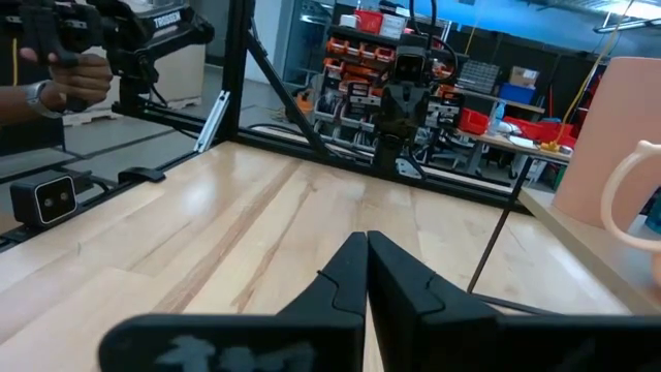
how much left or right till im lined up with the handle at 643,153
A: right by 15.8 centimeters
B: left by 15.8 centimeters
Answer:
A: right by 15.8 centimeters
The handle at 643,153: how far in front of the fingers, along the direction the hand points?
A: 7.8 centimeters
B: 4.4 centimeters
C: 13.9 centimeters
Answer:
A: 7.8 centimeters
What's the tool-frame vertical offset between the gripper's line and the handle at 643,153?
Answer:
Up by 1.0 centimeters.
